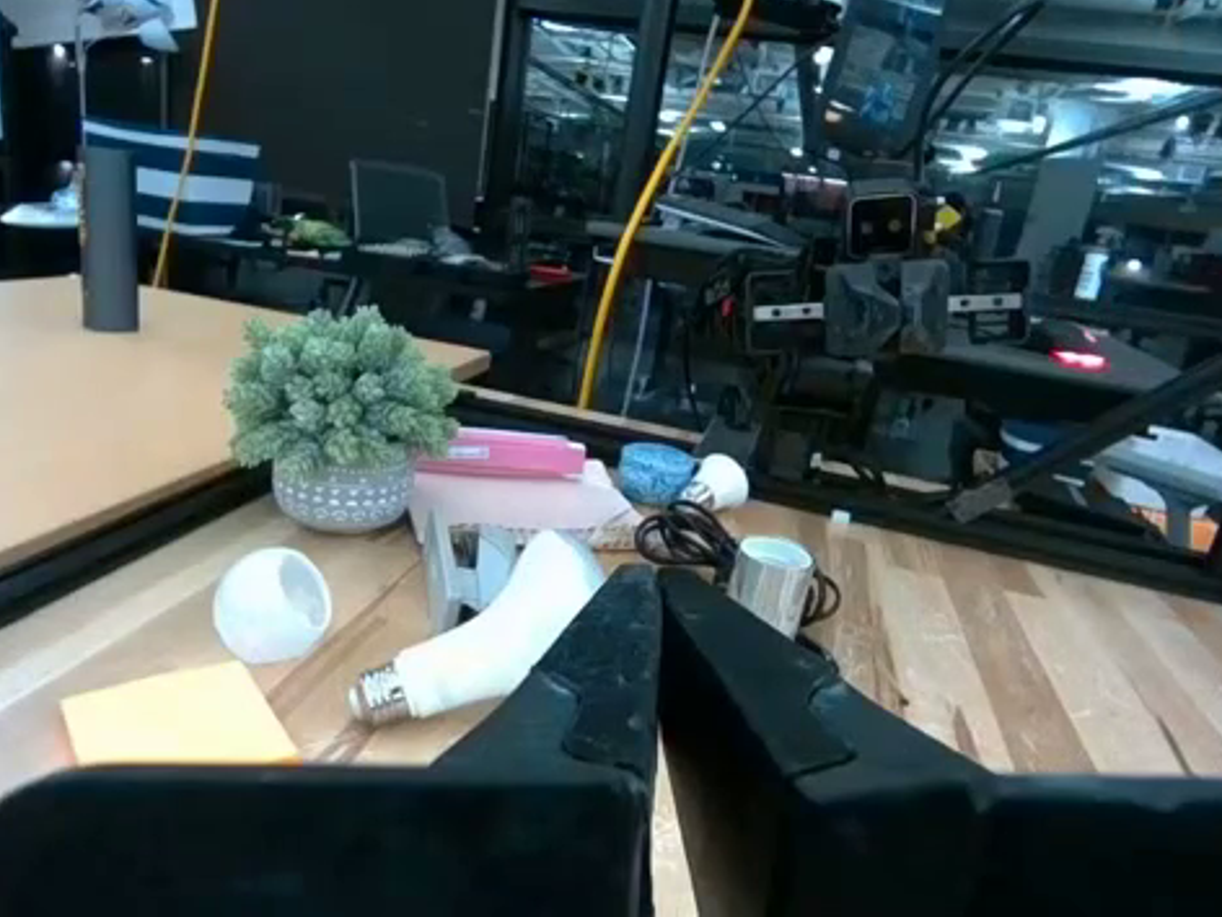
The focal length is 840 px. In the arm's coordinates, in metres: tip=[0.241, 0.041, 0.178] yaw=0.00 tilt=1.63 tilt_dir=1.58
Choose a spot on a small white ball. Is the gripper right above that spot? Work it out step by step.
Small white ball: pixel (275, 602)
Where the gripper would land: below the image
Offset right in the image ≈ -0.128 m
Offset up in the image ≈ 0.272 m
Image right, in the arm's axes = (cos(yaw), sin(yaw)) = (cos(0.00), sin(0.00)) = (1.000, 0.000)
Image up, in the arm's axes = (-sin(yaw), cos(yaw)) = (0.000, 1.000)
Move = offset right * image right + offset up * image up = -0.128 * (1.000, 0.000) + 0.272 * (0.000, 1.000) = (-0.128, 0.272) m
Target = tip + move = (0.241, 0.041) + (-0.128, 0.272) = (0.113, 0.313) m
Distance to move = sqrt((-0.128)^2 + 0.272^2) = 0.301 m
Lined up (within 0.02 m)? 0.301 >= 0.02, so no
